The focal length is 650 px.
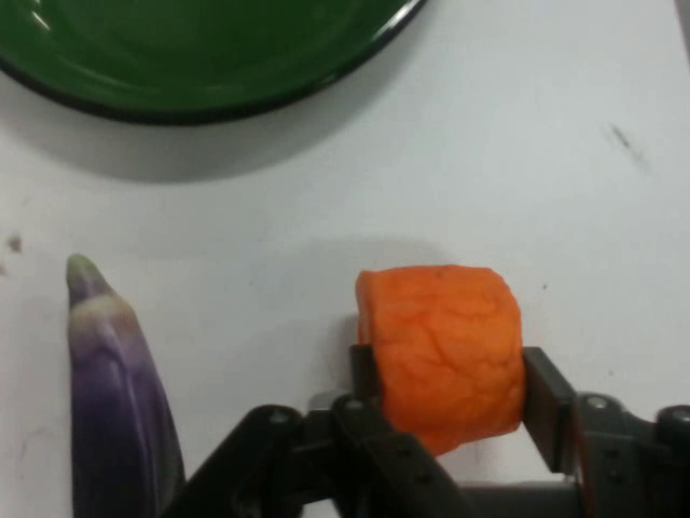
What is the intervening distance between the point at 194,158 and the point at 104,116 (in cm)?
3.7

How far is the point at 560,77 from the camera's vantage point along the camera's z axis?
26.5 centimetres

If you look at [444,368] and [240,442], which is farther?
[444,368]

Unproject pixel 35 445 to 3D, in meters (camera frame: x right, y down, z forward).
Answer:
(-0.116, 0.070, 0.247)

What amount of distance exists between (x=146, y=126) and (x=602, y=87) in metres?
0.185

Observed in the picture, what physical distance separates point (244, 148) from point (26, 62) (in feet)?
0.277

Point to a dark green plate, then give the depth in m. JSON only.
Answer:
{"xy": [217, 103], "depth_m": 0.240}

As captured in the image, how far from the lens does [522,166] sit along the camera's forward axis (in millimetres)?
258

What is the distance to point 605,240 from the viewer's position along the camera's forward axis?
25.1 cm

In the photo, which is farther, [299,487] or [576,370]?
[576,370]

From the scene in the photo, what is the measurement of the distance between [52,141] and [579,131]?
8.40 inches

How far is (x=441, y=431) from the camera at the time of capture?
0.544 ft

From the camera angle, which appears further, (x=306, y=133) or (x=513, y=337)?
(x=306, y=133)

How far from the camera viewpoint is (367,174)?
26.1 cm

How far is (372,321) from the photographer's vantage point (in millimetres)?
179

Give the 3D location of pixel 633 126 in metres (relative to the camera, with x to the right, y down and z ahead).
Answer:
(0.113, -0.052, 0.259)

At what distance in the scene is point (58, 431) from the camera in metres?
0.247

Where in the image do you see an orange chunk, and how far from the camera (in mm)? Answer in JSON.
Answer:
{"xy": [444, 350], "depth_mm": 168}

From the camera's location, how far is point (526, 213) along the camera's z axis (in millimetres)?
254
